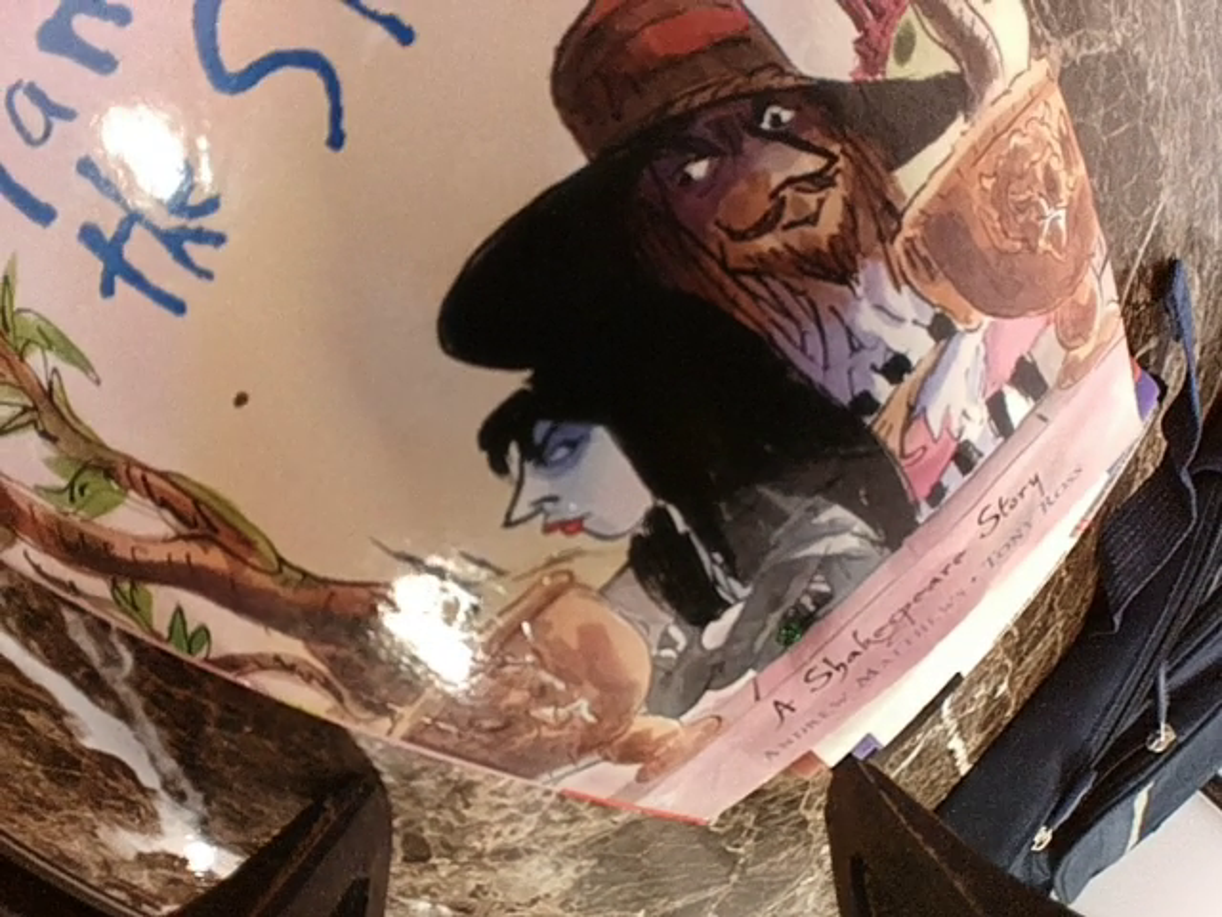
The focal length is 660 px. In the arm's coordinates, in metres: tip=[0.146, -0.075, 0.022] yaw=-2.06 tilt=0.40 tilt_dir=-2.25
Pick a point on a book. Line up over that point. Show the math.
Book: at (573, 383)
Going straight down, the gripper lands at: (580, 752)
Gap right in the picture ~ 0.000 m
Gap up in the picture ~ 0.066 m
Picture right, in the arm's axes = (cos(yaw), sin(yaw)) = (cos(-2.06), sin(-2.06)) = (-0.470, -0.883)
Picture up, in the arm's axes = (-sin(yaw), cos(yaw)) = (0.883, -0.470)
Move = gap right * picture right + gap up * picture up = 0.000 * (-0.470, -0.883) + 0.066 * (0.883, -0.470) = (0.058, -0.031) m
Target = tip + move = (0.146, -0.075) + (0.058, -0.031) = (0.204, -0.106) m
Length of the move = sqrt(0.058**2 + (-0.031)**2) = 0.066 m
Lined up already (within 0.02 m)? 0.066 >= 0.02, so no
